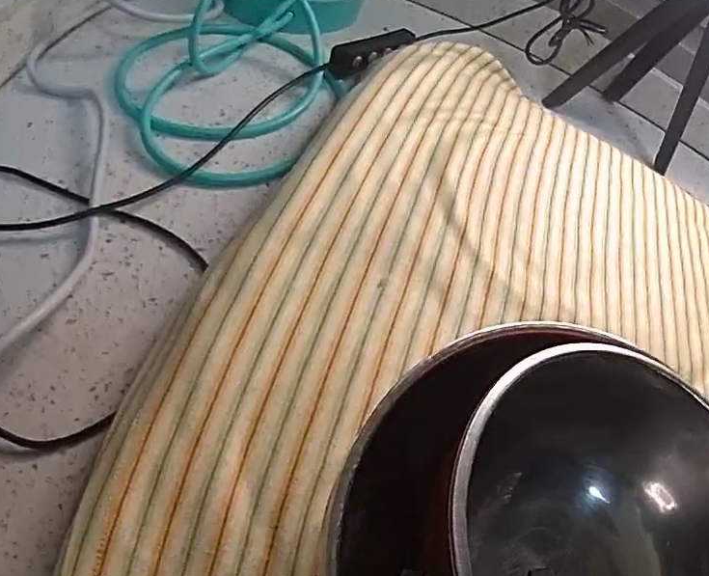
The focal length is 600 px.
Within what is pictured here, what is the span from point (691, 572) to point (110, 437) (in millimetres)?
201

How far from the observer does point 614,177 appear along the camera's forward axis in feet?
1.180

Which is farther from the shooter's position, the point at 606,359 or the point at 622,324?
the point at 622,324

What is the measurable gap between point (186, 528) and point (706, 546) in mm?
166

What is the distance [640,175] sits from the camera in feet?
1.233

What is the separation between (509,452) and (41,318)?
0.615 ft

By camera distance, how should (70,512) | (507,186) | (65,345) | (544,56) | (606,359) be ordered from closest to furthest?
(606,359), (70,512), (65,345), (507,186), (544,56)

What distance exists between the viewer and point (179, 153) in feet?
1.038

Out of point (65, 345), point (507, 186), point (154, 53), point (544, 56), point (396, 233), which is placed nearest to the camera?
point (65, 345)

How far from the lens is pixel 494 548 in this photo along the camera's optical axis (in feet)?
0.468

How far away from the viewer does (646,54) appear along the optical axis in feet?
1.436

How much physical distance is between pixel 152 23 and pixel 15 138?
0.476ft

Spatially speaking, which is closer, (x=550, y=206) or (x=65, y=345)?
(x=65, y=345)

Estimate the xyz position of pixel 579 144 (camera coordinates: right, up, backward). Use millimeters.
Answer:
(144, 102, -373)

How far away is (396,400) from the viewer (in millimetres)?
142

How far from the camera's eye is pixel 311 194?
0.886 feet

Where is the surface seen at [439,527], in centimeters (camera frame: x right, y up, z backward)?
(1.7, -4.9, -11.4)

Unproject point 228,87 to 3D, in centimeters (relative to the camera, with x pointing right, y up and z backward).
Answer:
(-8.4, 13.1, -36.4)

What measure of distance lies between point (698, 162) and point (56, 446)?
0.560 metres

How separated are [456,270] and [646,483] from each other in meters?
0.136

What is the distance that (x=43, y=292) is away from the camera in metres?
0.248

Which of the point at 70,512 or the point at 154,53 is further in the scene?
the point at 154,53

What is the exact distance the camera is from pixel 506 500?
5.91 inches
